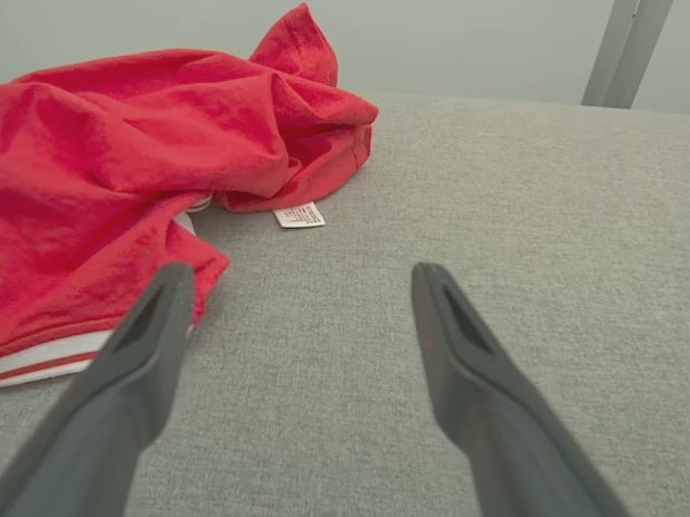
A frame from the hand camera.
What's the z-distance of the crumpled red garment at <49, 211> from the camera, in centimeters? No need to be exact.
It's 22 cm away.

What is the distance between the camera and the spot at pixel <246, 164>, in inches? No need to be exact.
Estimated at 11 in.

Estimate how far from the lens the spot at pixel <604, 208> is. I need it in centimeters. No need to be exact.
Close to 35 cm.

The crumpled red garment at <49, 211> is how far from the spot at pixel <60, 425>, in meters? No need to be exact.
Close to 0.19 m.

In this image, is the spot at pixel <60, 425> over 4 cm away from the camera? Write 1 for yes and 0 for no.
1

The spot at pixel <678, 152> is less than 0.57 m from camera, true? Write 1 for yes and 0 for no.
1

